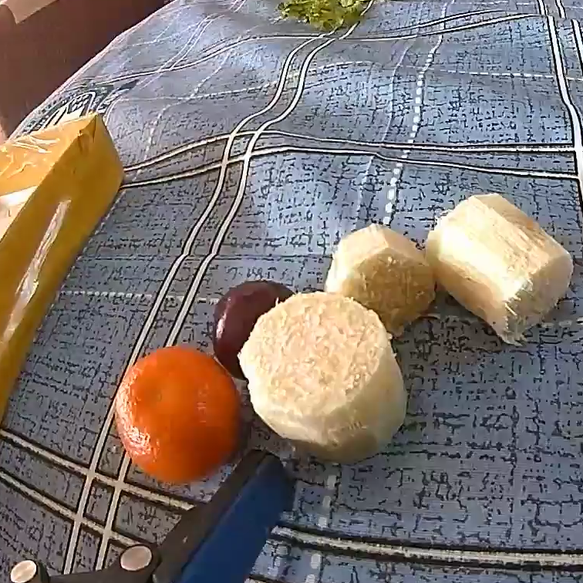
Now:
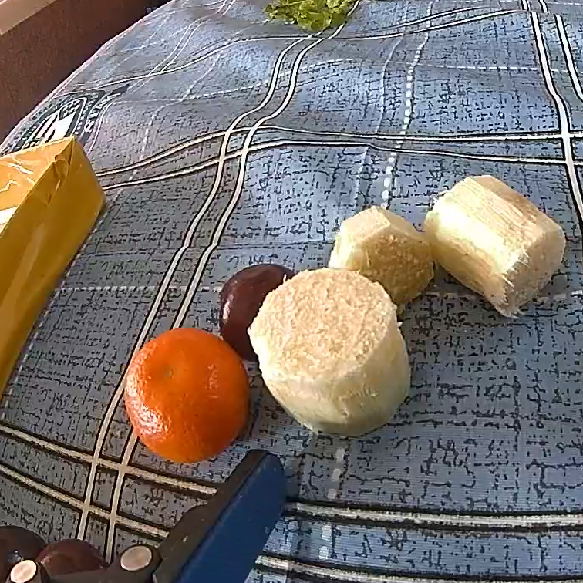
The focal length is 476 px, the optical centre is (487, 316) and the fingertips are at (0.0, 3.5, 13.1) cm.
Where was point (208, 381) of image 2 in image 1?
[197, 405]
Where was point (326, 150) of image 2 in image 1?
[330, 159]
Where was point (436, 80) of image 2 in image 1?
[446, 86]
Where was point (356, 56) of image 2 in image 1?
[366, 59]
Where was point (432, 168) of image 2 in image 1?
[438, 181]
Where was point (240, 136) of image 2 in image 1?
[244, 139]
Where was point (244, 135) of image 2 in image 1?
[248, 139]
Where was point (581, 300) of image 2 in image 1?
out of view
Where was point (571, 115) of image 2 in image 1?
out of view
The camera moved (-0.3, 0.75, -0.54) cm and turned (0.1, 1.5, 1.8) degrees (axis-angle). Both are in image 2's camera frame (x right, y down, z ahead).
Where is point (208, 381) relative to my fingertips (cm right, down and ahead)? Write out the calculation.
Match in image 1: (197, 405)
Lens distortion: too large to triangulate
Estimated depth ≈ 10.1 cm
Right of the camera ≈ -6.8 cm
Down from the camera ≈ 1.6 cm
Offset = (right, down, depth) - fingertips = (-6.8, 1.6, 10.1) - (0.0, 3.5, 13.1) = (-6.8, -1.9, -3.0) cm
Between the fingers? no
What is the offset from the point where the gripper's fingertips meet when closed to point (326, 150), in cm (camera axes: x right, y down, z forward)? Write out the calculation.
Match in image 1: (330, 159)
Lens distortion: too large to triangulate
Estimated depth ≈ 17.9 cm
Right of the camera ≈ -6.6 cm
Down from the camera ≈ -6.8 cm
Offset = (right, down, depth) - fingertips = (-6.6, -6.8, 17.9) - (0.0, 3.5, 13.1) = (-6.6, -10.3, 4.8) cm
Between the fingers? no
